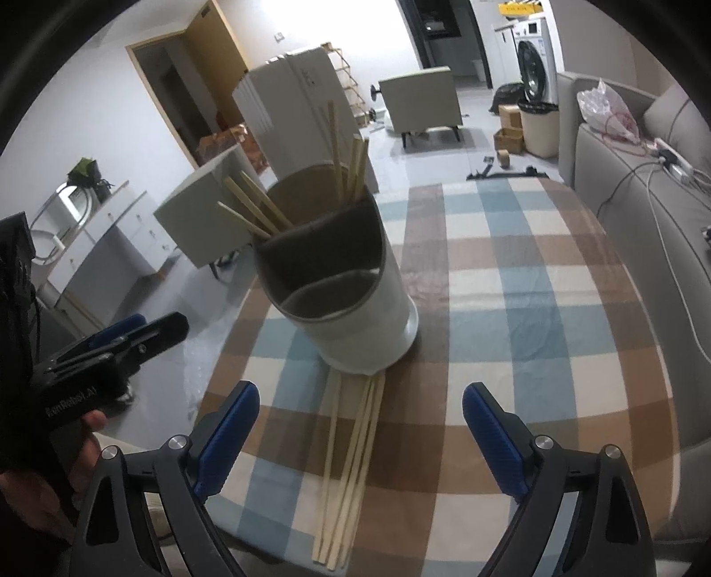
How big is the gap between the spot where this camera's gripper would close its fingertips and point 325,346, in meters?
0.112

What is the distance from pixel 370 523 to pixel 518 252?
350 millimetres

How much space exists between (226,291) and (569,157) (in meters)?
1.539

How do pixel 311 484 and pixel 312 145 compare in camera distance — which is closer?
pixel 311 484

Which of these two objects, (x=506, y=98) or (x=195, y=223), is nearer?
(x=195, y=223)

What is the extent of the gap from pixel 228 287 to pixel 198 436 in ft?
3.905

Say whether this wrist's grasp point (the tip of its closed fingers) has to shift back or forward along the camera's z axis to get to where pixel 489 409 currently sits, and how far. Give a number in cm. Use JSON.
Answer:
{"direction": "back", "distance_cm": 4.0}

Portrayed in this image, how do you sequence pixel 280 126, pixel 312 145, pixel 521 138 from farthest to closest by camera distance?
pixel 521 138 → pixel 312 145 → pixel 280 126

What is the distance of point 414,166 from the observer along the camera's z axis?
1.305 meters

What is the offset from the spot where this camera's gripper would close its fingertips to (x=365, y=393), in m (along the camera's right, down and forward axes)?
(0.003, 0.049, 0.135)

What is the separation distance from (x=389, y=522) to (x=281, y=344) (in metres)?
0.246

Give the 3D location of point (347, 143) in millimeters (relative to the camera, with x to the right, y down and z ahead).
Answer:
(-53, -604, 864)

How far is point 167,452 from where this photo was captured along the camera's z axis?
0.198 ft

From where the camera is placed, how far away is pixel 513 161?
1062 millimetres

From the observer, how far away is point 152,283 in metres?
1.557

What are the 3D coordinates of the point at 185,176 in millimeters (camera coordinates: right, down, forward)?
(-1603, -1205, 1897)

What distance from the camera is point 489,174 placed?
1.052m

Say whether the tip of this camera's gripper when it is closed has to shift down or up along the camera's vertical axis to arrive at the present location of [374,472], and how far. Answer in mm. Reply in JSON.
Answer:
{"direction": "down", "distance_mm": 109}

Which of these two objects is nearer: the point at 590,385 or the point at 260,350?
the point at 590,385

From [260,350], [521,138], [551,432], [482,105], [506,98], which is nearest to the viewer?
[551,432]

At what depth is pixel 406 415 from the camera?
0.781ft

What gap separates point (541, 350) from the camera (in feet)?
0.746

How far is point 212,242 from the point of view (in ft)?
3.386

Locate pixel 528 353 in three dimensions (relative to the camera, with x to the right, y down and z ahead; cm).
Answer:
(16.4, 4.4, 23.1)

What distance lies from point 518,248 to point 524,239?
0.079 feet

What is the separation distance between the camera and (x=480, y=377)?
0.236 m
